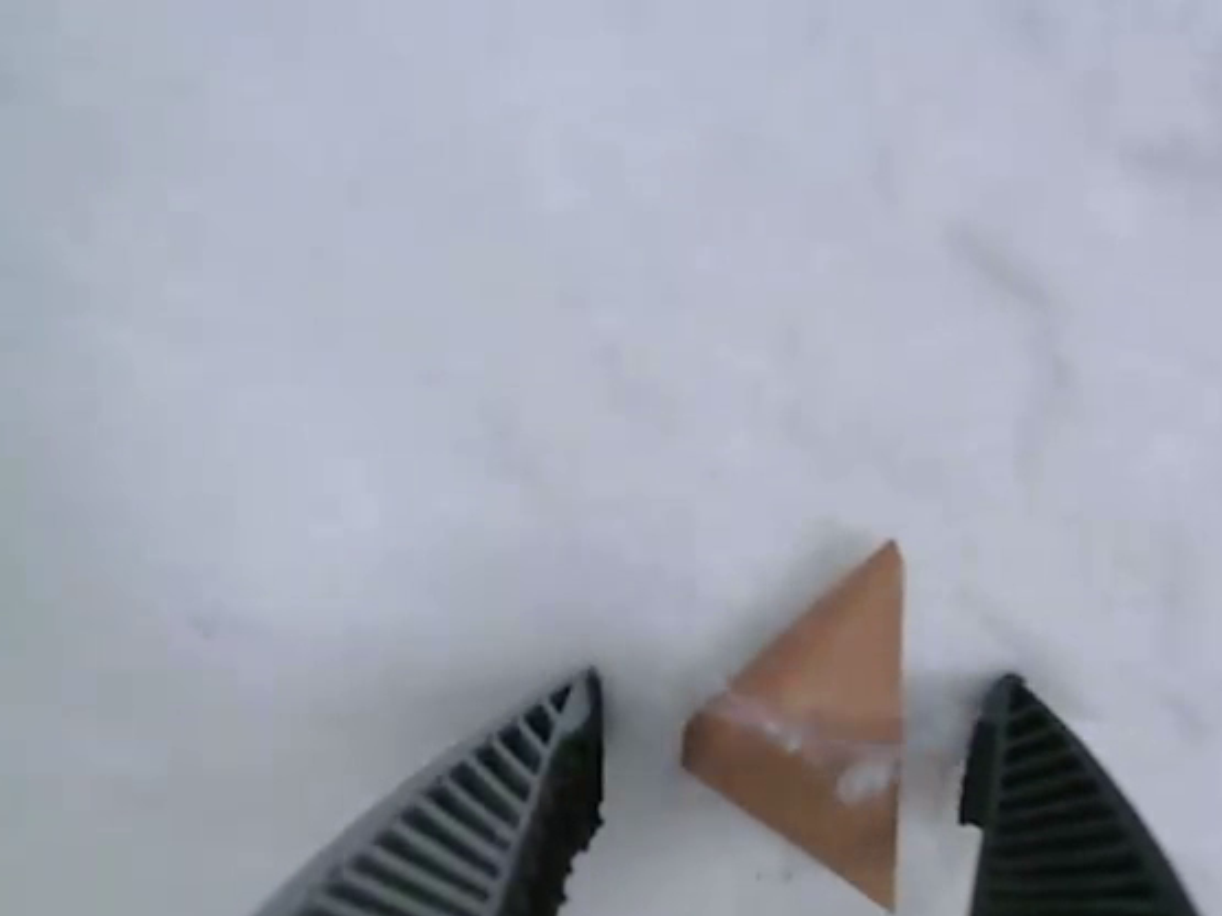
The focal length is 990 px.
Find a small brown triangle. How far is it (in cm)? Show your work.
Pixel: (815, 727)
Edge pixels: (688, 722), (902, 725)
Span in the image = √((902 - 688)² + (725 - 722)²) = 214 px
True span ≈ 2.6 cm
Distance = focal length · true span / span in the image = 990 · 2.6 / 214 = 12.0 cm
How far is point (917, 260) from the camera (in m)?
0.10
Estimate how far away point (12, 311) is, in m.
0.10
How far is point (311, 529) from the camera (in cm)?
10.7
